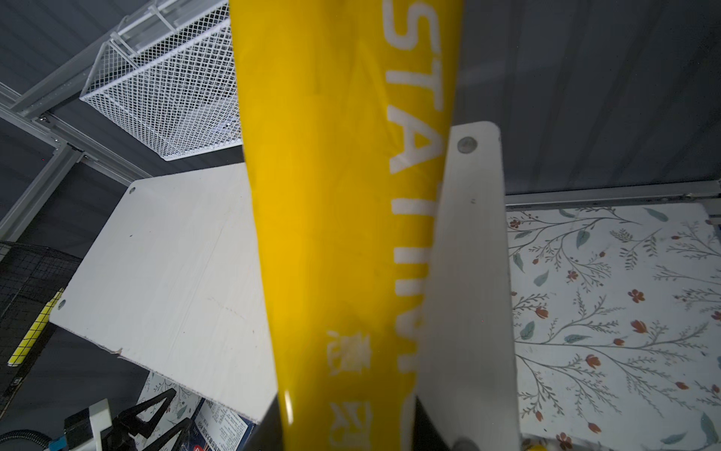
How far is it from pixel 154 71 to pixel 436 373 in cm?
32.3

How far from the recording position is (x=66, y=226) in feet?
1.961

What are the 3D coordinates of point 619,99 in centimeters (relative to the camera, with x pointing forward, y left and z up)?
(31.0, -33.4, 13.8)

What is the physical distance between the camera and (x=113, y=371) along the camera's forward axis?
0.665m

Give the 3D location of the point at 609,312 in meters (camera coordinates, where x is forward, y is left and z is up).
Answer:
(0.359, -0.374, -0.124)

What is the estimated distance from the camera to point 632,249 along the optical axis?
37.7cm

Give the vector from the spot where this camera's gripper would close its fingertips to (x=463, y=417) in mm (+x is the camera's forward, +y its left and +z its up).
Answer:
(16, -52, -31)

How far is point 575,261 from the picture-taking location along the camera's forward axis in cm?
40.1

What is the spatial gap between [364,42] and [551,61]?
1.174ft

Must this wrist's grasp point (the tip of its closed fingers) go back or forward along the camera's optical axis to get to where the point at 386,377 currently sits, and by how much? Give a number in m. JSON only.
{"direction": "back", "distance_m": 0.034}

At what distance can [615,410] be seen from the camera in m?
0.319

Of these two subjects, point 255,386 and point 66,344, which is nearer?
point 255,386

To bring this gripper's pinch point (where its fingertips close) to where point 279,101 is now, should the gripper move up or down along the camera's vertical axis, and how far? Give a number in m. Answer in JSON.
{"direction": "up", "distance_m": 0.074}

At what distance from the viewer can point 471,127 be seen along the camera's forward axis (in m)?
0.178

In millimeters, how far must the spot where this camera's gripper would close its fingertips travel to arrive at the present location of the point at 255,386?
99

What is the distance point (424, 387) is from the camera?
4.77 inches

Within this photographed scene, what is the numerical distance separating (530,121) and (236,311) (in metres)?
0.430

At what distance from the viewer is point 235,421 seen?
17.52 inches

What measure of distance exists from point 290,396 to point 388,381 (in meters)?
0.024

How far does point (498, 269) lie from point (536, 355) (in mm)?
353

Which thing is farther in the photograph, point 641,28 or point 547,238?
point 547,238

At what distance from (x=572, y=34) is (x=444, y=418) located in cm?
36.0

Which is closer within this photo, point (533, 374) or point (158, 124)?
point (158, 124)

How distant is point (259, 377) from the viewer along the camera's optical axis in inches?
6.38

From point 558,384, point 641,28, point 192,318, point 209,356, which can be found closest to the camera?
point 209,356

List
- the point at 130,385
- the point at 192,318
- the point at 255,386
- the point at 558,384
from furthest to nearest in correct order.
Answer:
1. the point at 130,385
2. the point at 558,384
3. the point at 192,318
4. the point at 255,386

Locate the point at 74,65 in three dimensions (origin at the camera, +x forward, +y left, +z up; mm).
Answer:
(398, 431, 228)
